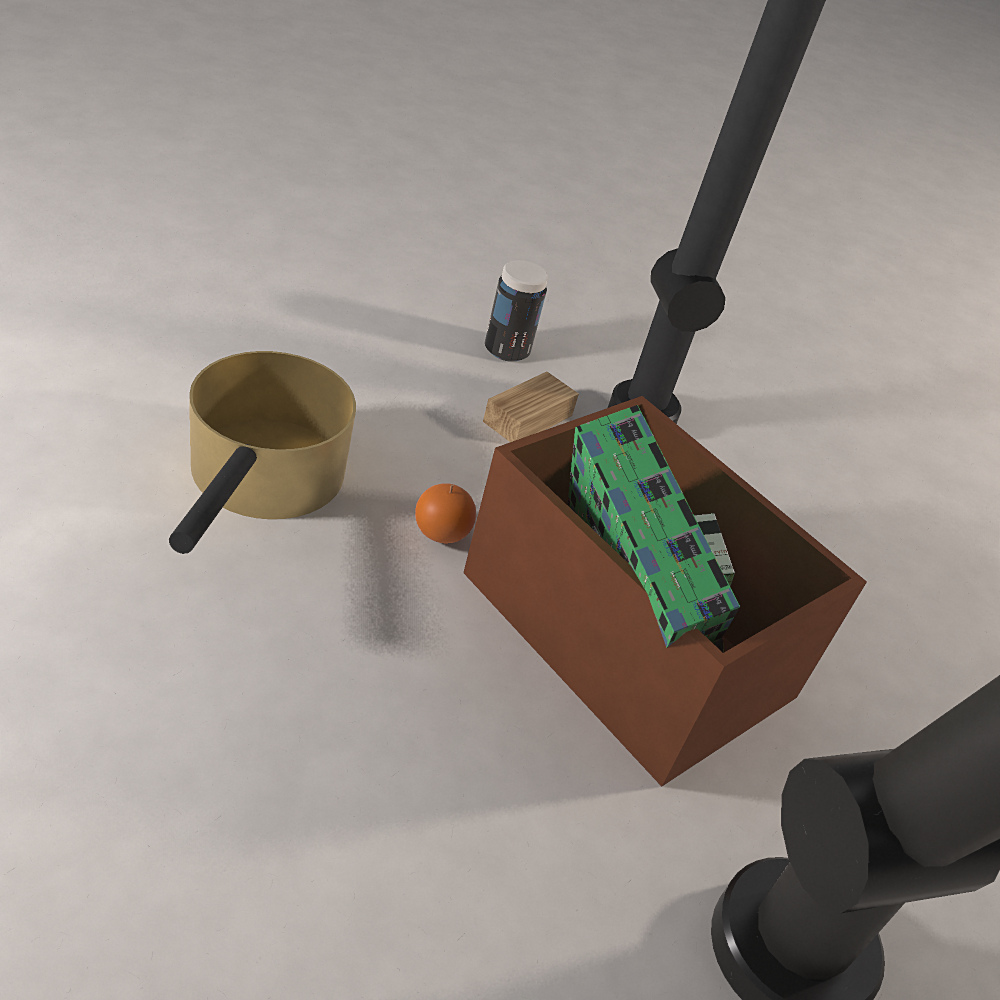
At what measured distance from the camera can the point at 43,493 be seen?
1.098 metres

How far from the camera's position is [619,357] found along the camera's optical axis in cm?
150.4

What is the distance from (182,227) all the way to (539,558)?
825 mm

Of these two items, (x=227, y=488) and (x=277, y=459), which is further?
(x=277, y=459)

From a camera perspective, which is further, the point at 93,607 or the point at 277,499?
the point at 277,499

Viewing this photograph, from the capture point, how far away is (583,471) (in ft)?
3.240

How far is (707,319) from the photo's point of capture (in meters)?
1.264

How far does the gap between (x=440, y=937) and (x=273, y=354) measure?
64.2 cm

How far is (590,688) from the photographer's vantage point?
3.349 feet

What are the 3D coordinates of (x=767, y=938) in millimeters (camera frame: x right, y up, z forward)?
(207, -340, 845)

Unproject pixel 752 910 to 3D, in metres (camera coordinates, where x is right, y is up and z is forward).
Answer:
(0.201, -0.327, 0.867)

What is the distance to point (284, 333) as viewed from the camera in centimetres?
138.8

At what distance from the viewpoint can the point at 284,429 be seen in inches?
48.85

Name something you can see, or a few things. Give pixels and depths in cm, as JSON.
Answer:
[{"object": "block", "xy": [530, 407], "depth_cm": 131.4}, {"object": "pot", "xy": [269, 419], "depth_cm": 124.8}]

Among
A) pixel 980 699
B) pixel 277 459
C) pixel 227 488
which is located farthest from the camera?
pixel 277 459

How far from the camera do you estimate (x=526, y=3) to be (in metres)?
2.587

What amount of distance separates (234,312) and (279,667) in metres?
0.581

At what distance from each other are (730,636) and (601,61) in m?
1.675
